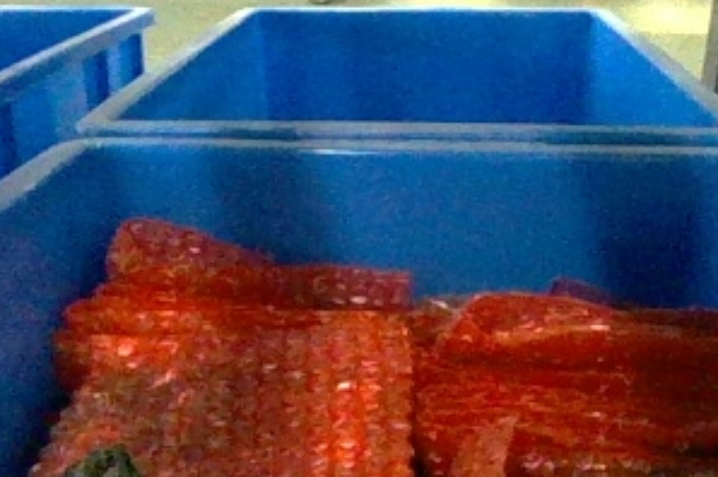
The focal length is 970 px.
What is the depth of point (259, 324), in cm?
42.0
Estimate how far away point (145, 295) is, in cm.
42.6
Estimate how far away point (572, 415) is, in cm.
37.4
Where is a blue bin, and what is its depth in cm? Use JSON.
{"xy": [312, 73], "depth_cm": 92.1}
